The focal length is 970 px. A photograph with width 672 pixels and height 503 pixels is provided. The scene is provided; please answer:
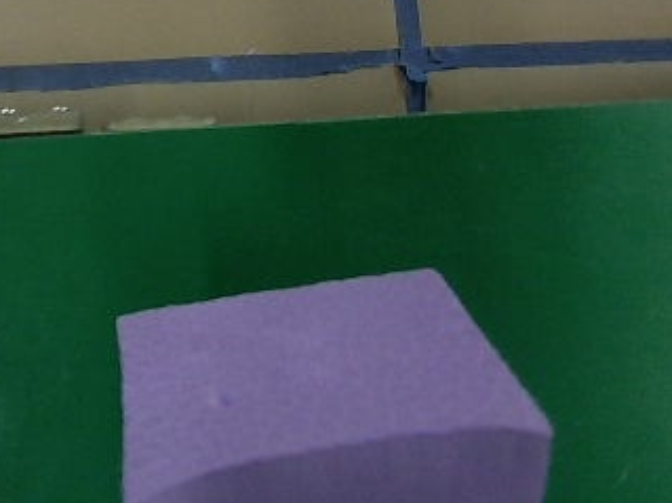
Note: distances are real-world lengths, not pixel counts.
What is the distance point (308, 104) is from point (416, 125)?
0.261ft

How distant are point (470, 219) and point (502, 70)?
0.371 ft

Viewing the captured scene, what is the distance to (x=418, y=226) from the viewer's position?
28.2 centimetres

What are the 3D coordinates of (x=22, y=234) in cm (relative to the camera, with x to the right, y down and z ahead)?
(-8.1, -0.4, 24.7)

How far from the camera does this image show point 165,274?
25.7cm

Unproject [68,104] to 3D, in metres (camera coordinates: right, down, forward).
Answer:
(-0.093, -0.051, 0.329)

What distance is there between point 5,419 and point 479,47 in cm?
22.8

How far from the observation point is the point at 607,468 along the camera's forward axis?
29.5 cm

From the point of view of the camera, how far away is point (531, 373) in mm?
289

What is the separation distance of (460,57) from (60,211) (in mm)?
184

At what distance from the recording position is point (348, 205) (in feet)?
0.905

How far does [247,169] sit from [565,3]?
0.606ft

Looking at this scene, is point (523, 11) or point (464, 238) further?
point (523, 11)

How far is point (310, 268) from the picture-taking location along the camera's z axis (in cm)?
27.0

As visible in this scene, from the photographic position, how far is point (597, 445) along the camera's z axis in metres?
0.295

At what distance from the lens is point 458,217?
28.6cm

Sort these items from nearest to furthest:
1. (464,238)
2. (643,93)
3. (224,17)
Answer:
(464,238), (224,17), (643,93)

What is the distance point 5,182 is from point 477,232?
0.438ft

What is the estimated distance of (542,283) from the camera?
293 millimetres

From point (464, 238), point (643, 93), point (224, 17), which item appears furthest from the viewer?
point (643, 93)

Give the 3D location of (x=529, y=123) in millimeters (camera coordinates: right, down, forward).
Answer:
(58, -39, 298)

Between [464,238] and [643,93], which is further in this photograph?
[643,93]
